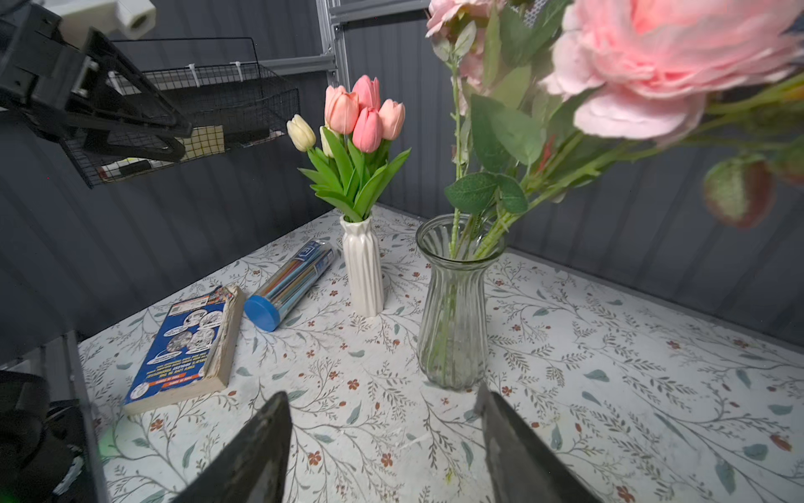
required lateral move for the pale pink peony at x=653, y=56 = right
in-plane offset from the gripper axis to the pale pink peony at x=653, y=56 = right by 3.5 in; up by 3.9 in
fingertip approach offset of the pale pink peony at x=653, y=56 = 2.0 in
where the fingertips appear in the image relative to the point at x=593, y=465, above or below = above
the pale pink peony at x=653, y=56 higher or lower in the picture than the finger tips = higher
